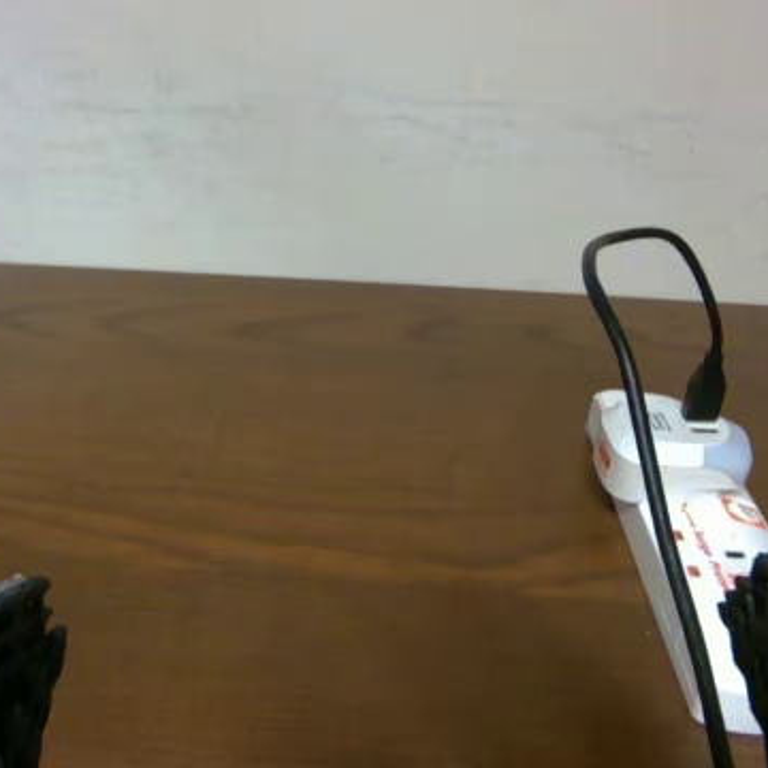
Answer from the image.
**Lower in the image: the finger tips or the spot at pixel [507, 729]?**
The spot at pixel [507, 729]

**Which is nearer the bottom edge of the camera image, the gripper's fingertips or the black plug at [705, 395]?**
The gripper's fingertips

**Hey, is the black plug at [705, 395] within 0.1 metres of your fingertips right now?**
No

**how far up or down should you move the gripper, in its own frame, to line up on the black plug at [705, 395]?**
Down 0.075 metres

